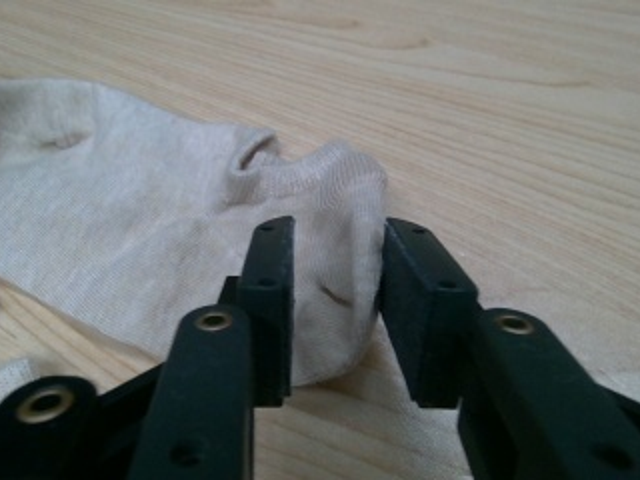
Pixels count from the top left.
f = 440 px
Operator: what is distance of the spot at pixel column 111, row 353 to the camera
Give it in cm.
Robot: 10.9 centimeters
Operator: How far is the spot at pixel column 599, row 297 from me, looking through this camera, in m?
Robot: 0.124 meters
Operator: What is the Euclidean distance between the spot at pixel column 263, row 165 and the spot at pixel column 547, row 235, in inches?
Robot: 3.6 inches
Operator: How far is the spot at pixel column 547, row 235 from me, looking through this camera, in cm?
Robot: 13.6 centimeters
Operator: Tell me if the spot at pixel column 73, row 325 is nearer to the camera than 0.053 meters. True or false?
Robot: False
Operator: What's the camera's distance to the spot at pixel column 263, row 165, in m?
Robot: 0.136 meters
